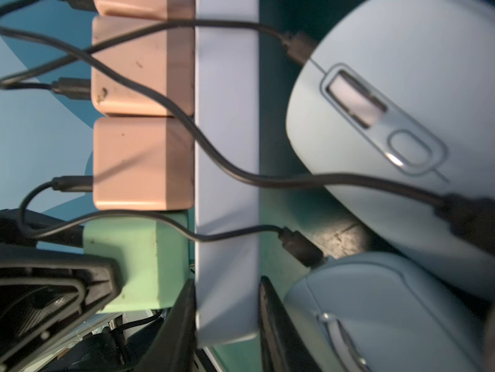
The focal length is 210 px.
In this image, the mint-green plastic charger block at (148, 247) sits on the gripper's left.
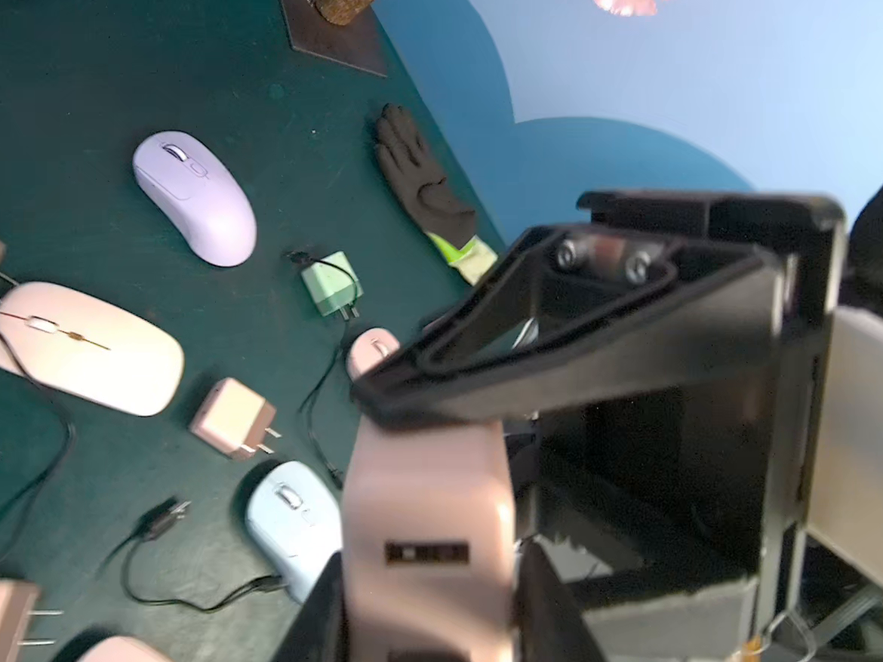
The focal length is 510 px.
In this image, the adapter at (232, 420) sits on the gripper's left.
